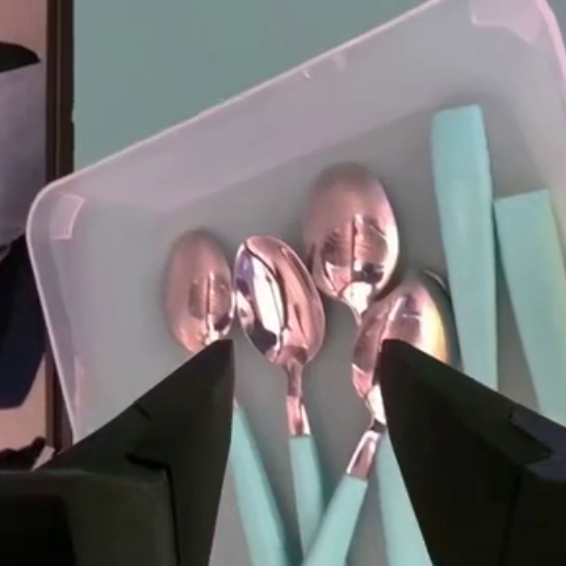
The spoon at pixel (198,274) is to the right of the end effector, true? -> No
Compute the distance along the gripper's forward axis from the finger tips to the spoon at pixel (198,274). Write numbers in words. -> Twelve centimetres
